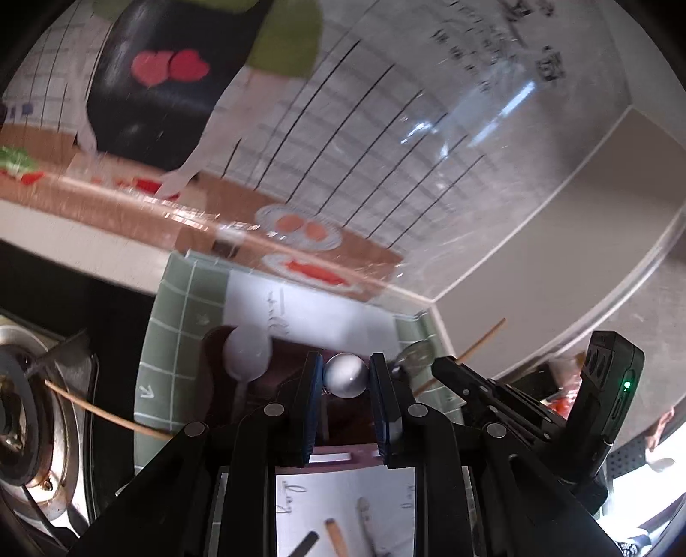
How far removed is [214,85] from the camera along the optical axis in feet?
0.540

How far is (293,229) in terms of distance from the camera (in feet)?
1.056

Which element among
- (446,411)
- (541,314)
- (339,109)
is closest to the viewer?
(339,109)

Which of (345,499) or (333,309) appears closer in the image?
(345,499)

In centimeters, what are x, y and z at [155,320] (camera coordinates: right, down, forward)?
(-19.3, 3.2, 21.9)

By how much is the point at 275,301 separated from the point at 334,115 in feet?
0.794

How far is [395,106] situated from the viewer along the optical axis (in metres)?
0.216

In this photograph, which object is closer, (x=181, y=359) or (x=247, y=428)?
(x=247, y=428)

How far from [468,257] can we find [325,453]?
0.398m

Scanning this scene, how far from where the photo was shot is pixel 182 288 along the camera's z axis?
0.872 ft

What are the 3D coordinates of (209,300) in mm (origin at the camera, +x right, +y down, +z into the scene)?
(-160, 13, 285)

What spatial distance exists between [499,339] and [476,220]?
0.648ft

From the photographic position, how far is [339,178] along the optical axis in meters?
0.277

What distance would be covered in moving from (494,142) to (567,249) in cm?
21.1

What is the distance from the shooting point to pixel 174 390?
0.654ft

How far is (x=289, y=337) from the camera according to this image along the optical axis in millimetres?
332

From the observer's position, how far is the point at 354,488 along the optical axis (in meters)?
0.243
